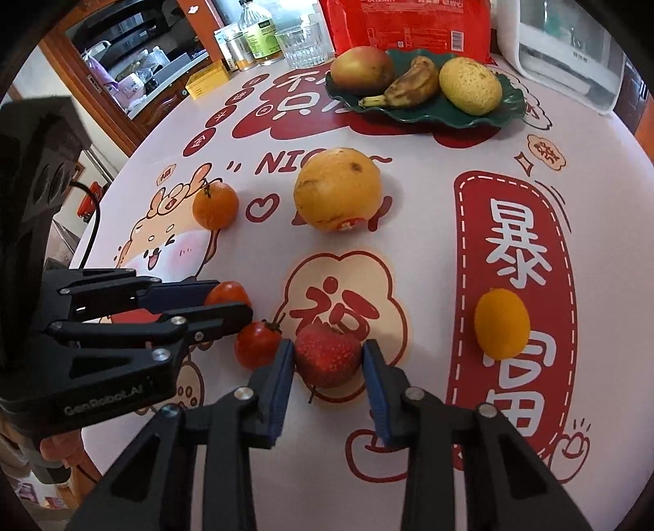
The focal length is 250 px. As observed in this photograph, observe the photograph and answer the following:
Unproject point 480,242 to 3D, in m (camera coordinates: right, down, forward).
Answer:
(0.100, -0.025, 0.140)

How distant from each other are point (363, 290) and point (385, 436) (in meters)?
0.091

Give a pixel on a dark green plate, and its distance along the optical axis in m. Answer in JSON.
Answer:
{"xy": [507, 107], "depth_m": 0.159}

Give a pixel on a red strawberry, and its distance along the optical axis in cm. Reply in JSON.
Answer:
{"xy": [328, 354], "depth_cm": 10.8}

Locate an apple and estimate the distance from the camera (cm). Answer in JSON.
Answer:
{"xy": [361, 68], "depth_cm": 17.9}

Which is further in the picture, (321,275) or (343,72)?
(343,72)

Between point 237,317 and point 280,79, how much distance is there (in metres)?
0.416

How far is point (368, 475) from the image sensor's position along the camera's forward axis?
104 millimetres

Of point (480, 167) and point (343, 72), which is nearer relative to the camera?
point (480, 167)

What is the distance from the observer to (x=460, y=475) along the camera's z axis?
0.091m

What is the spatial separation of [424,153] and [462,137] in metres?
0.051

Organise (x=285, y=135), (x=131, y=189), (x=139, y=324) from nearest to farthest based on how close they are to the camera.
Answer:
(x=139, y=324), (x=285, y=135), (x=131, y=189)

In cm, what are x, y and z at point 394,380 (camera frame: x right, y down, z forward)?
(2.5, 3.8, 8.8)

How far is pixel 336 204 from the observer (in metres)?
0.127

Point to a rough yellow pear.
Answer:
[470, 85]

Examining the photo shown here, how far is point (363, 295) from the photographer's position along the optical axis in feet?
0.477

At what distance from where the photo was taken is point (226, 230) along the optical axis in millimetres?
194

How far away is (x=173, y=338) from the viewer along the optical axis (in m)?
0.088

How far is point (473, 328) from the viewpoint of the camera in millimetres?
122

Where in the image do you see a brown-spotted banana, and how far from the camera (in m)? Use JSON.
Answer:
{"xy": [413, 87], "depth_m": 0.174}

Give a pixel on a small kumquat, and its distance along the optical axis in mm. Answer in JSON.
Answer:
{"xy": [502, 324], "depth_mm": 96}

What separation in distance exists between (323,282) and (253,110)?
0.968 feet

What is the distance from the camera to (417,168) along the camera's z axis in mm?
174
